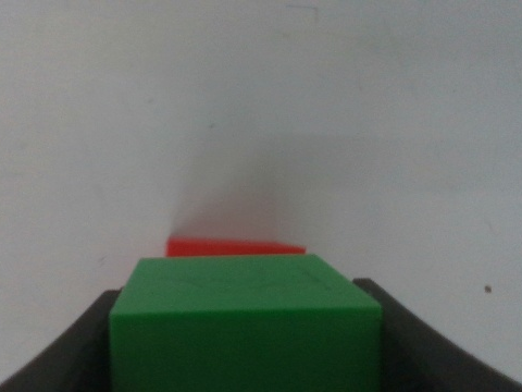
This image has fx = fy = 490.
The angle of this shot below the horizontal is 81 degrees.
